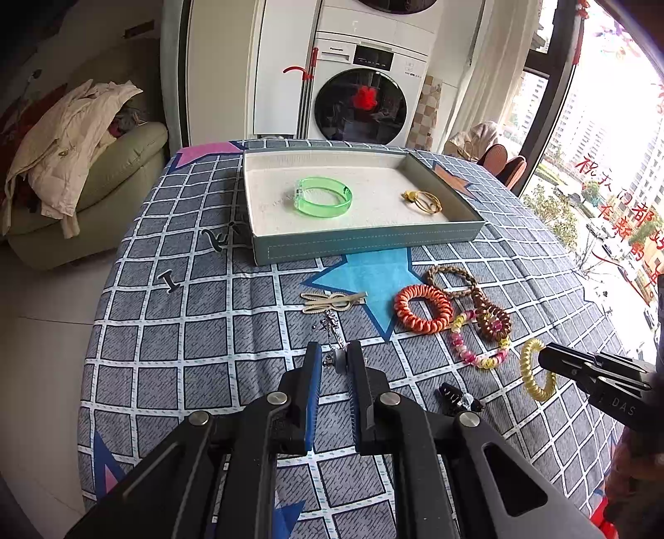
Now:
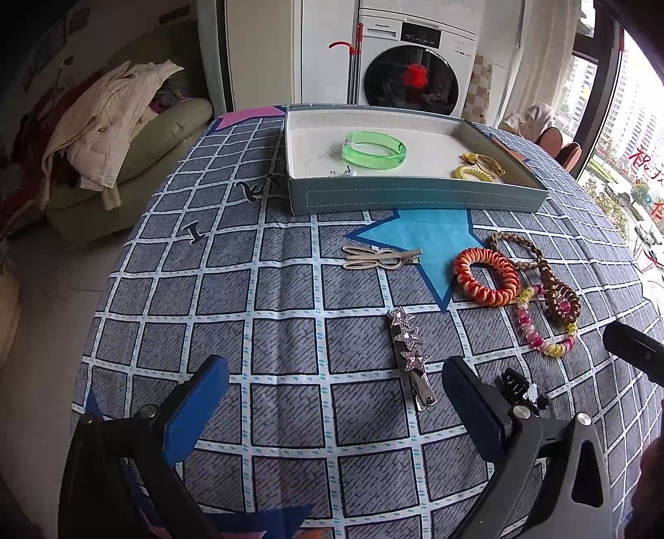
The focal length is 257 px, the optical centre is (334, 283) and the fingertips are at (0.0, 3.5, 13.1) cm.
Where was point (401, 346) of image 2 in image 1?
[353, 374]
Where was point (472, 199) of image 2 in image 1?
[411, 239]
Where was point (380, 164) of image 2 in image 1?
[329, 213]
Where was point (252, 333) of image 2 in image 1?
[236, 372]
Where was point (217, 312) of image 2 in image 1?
[203, 356]
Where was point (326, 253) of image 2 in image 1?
[287, 300]
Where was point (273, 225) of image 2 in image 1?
[240, 275]
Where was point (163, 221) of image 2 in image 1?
[138, 268]
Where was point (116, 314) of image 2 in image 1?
[108, 360]
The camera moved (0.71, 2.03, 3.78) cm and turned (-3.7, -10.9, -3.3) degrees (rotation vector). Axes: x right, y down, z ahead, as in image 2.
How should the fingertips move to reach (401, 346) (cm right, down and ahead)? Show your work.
Match in image 1: (353, 374)
Lens distortion: too large to triangulate
Depth by eye ≈ 13.7 cm
Right of the camera ≈ 3.7 cm
Down from the camera ≈ 3.5 cm
Offset = (right, down, depth) - fingertips = (3.7, 3.5, 13.7) - (0.0, 3.5, 13.1) = (3.7, 0.0, 0.6) cm
Between the fingers? maybe
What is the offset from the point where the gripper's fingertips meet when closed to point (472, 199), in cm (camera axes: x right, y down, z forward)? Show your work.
Match in image 1: (411, 239)
Lens distortion: too large to triangulate
Depth by eye ≈ 20.8 cm
Right of the camera ≈ 13.0 cm
Down from the camera ≈ -8.0 cm
Offset = (right, down, depth) - fingertips = (13.0, -8.0, 20.8) - (0.0, 3.5, 13.1) = (13.0, -11.5, 7.7) cm
Between the fingers? no
